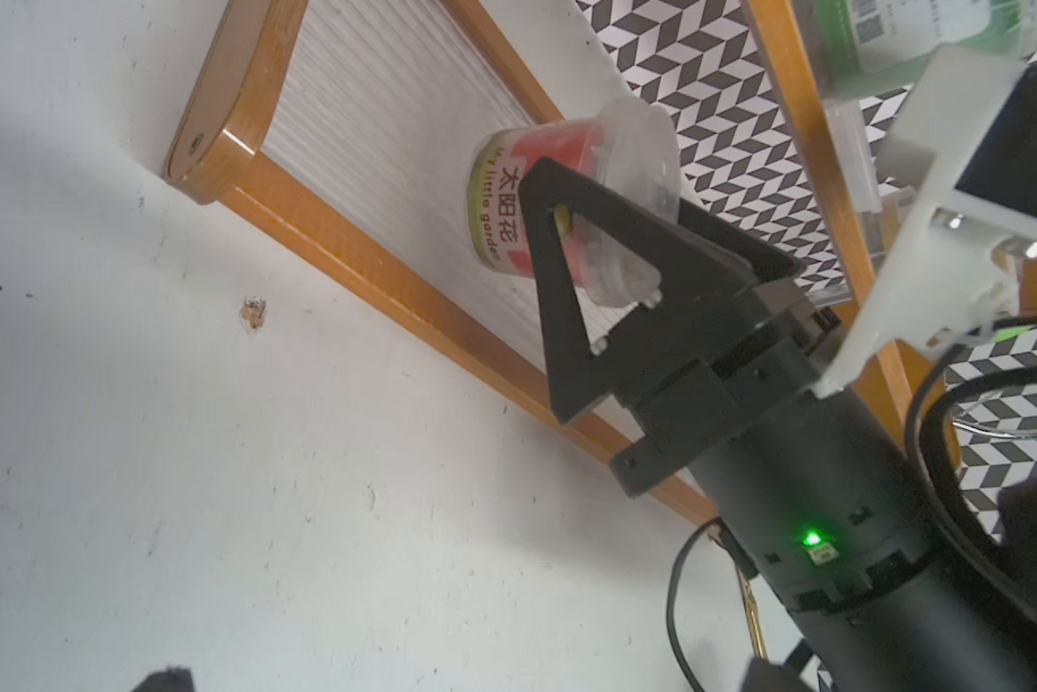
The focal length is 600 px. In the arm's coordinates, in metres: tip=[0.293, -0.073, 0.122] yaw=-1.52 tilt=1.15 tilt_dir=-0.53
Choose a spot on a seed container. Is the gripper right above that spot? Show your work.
Seed container: pixel (562, 146)
Where the gripper would land: (136, 654)
Error right in the image ≈ 0.082 m
Error up in the image ≈ 0.156 m
Image right, in the arm's axes = (cos(yaw), sin(yaw)) = (cos(-1.52), sin(-1.52)) = (0.051, -0.999)
Image up, in the arm's axes = (-sin(yaw), cos(yaw)) = (0.999, 0.051)
Move = error right × image right + error up × image up = 0.082 × (0.051, -0.999) + 0.156 × (0.999, 0.051) = (0.160, -0.074) m
Goal = tip + move = (0.293, -0.073) + (0.160, -0.074) = (0.453, -0.147) m
Length of the move = √(0.160² + (-0.074)²) = 0.176 m
Lined up (within 0.02 m)? 0.176 ≥ 0.02, so no
